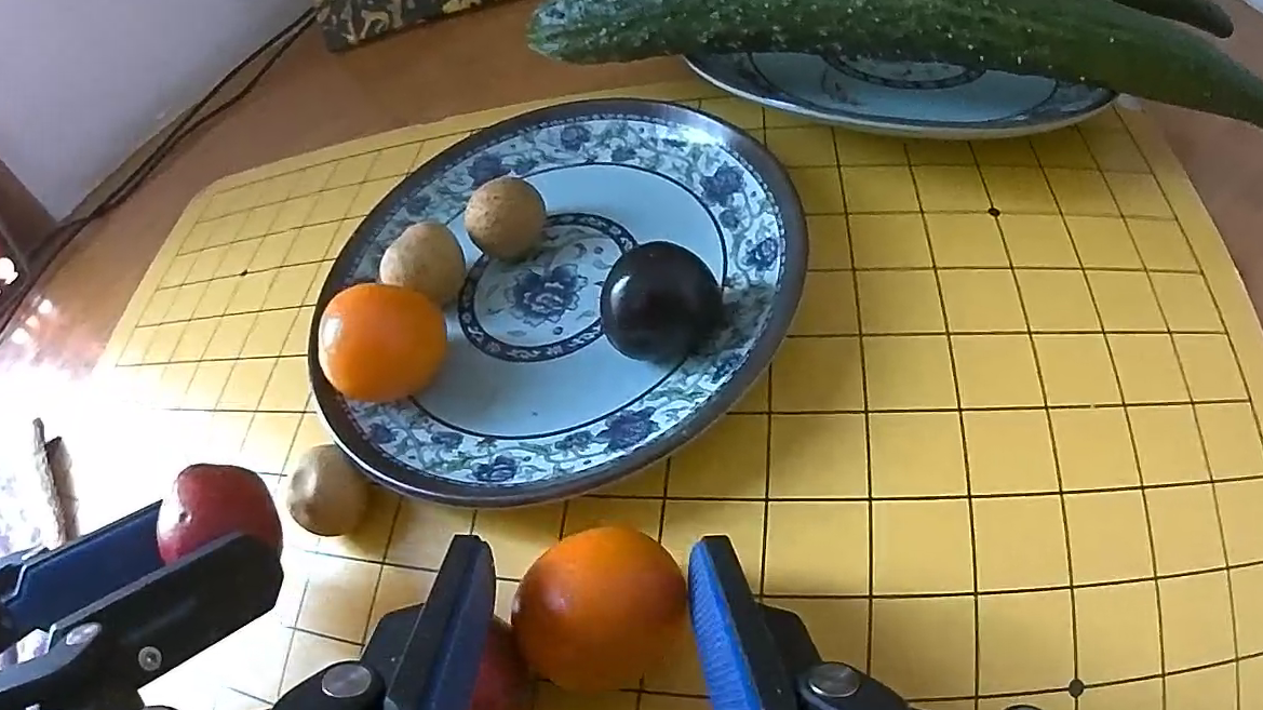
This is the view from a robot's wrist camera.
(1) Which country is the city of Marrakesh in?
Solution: Marrakesh is in Morocco.
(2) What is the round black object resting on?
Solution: A blue and white patterned plate.
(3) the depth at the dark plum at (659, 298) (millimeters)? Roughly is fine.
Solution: ~153mm
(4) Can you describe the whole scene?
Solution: A robot's grippers reach over a yellow board marked with a grid of black lines. A flowered plate on the board holds an orange fruit, two small brown round items and a shiny black one, with more fruit around it. Another plate and a large cucumber are at the back.
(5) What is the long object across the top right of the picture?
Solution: It is a green cucumber with bumpy skin.
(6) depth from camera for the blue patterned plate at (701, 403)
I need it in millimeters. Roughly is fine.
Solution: ~151mm
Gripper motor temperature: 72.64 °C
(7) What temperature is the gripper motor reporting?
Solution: The gripper motor is reporting 72.64 °C.
